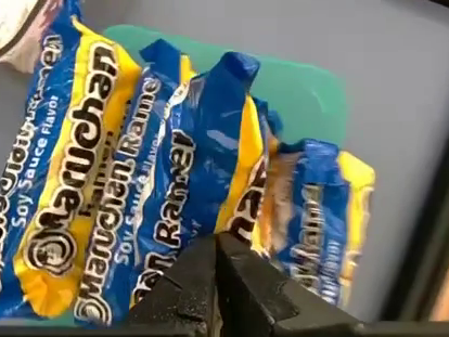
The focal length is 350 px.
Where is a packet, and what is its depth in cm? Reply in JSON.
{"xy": [39, 227], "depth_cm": 12.9}
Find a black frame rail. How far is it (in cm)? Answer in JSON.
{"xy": [446, 189], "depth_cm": 23.4}
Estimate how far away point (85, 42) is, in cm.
12.8
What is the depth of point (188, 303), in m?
0.065
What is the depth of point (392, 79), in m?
0.240
